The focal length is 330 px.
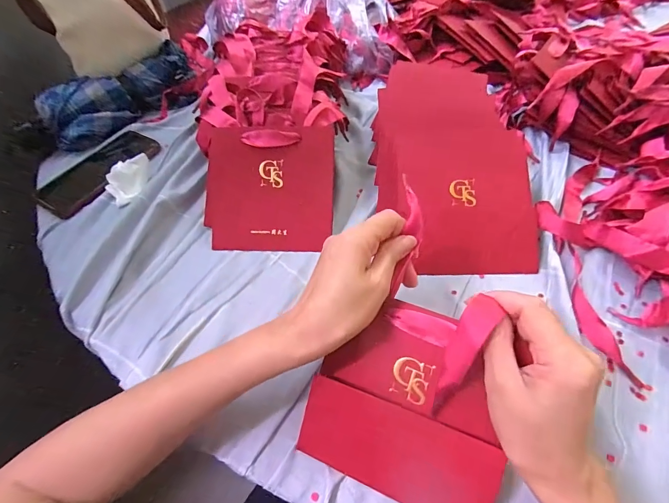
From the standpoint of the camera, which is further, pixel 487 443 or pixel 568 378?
pixel 487 443

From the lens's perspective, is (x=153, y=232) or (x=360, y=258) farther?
(x=153, y=232)

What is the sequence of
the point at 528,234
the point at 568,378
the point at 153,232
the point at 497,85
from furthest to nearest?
the point at 497,85 > the point at 153,232 > the point at 528,234 > the point at 568,378

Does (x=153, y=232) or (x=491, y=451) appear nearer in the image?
(x=491, y=451)

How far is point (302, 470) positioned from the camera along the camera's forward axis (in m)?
0.26

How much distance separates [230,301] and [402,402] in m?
0.20

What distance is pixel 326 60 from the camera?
488 mm

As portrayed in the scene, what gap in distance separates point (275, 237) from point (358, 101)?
285 millimetres

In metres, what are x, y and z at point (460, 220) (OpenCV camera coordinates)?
(0.135, -0.033, 0.356)

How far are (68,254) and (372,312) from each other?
1.261 ft

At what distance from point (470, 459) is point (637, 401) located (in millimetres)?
164

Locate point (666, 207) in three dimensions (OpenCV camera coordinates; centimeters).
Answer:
(31.9, -4.2, 31.9)

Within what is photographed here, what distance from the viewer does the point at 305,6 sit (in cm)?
58.8

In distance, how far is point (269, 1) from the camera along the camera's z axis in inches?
24.77

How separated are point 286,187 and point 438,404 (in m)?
0.27

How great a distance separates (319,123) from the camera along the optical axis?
0.38 meters

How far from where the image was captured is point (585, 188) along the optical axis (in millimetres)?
408

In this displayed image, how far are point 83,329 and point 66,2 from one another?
46.0cm

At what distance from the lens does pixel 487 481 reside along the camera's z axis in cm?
22.0

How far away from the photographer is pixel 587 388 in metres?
0.18

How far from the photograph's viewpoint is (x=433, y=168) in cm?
36.9

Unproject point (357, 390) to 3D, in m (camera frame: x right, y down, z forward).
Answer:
(0.018, 0.108, 0.257)

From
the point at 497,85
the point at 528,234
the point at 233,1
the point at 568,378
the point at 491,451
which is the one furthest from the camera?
the point at 233,1
